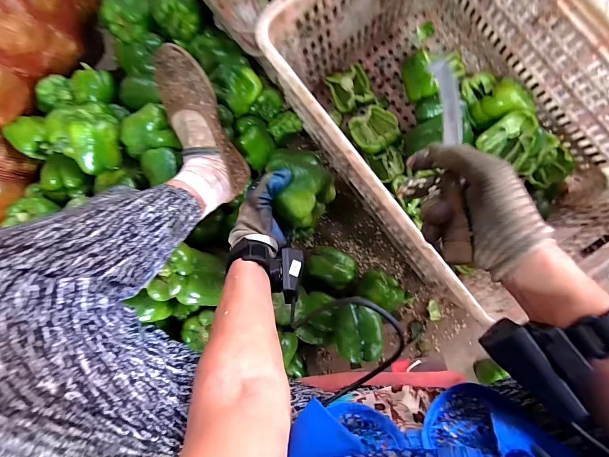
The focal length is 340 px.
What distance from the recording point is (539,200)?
61.8 cm

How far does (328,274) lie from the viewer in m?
0.647

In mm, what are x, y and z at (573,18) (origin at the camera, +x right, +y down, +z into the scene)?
(340, -265, 435)

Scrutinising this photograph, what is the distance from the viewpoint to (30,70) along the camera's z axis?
2.101ft

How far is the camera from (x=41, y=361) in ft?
0.818

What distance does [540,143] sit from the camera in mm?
533

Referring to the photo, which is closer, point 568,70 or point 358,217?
point 568,70

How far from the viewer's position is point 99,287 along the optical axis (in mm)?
320

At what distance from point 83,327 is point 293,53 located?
486mm

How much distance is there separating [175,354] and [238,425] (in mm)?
136

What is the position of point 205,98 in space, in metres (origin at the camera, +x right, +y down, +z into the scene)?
(-0.148, -0.193, 0.512)

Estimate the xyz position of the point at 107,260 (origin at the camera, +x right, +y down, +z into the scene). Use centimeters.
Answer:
(-20.3, 3.2, 35.5)

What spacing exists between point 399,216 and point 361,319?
0.236 metres

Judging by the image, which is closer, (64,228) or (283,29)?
(64,228)

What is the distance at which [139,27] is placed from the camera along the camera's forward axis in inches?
25.92

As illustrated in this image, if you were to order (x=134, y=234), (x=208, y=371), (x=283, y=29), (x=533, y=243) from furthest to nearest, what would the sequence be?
(x=283, y=29)
(x=134, y=234)
(x=208, y=371)
(x=533, y=243)

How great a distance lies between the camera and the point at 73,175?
631 mm

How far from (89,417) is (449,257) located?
30.4cm

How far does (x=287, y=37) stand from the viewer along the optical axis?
0.517m

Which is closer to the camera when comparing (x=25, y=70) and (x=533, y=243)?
(x=533, y=243)

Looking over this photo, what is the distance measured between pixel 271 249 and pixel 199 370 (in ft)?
0.645

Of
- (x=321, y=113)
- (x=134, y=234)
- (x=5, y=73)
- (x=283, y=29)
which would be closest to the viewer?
(x=134, y=234)

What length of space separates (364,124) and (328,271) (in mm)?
298
